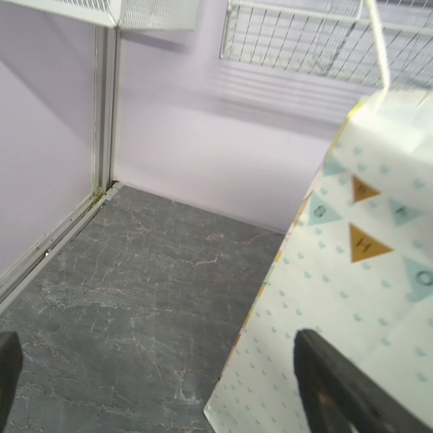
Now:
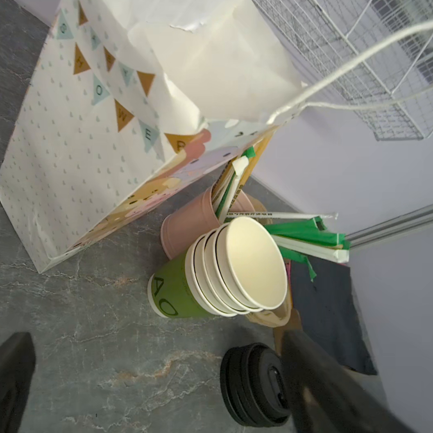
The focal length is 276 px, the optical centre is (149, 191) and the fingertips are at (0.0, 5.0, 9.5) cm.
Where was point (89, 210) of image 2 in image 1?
out of view
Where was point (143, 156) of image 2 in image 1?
out of view
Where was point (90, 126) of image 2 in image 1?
[413, 335]
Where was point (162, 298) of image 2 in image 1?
out of view
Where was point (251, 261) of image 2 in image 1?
out of view
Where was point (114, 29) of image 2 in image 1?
out of view
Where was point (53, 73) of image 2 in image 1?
[308, 265]
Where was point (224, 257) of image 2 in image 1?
out of view
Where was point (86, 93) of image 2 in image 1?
[388, 284]
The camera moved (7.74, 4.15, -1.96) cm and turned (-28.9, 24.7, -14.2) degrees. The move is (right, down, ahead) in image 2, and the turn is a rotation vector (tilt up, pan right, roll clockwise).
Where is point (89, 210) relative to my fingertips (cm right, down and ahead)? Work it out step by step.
Match in image 1: out of view, so can't triangulate
Estimated depth ~ 20.3 cm
Right of the camera = (x - centre x) * depth / focal length = (89 - 149) * 20.3 / 276 = -4.4 cm
Down from the camera = (y - centre y) * depth / focal length = (210 - 191) * 20.3 / 276 = 1.4 cm
From the fingertips = (right, down, depth) - fingertips = (-4.4, 1.4, 20.3) - (0.0, 5.0, 9.5) = (-4.4, -3.6, 10.8) cm
Between the fingers? no
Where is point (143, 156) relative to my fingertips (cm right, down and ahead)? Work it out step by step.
Match in image 1: out of view, so can't triangulate
Estimated depth ~ 15.4 cm
Right of the camera ~ -0.3 cm
Down from the camera ~ -1.8 cm
From the fingertips = (right, down, depth) - fingertips = (-0.3, -1.8, 15.4) - (0.0, 5.0, 9.5) = (-0.3, -6.8, 5.9) cm
Between the fingers? no
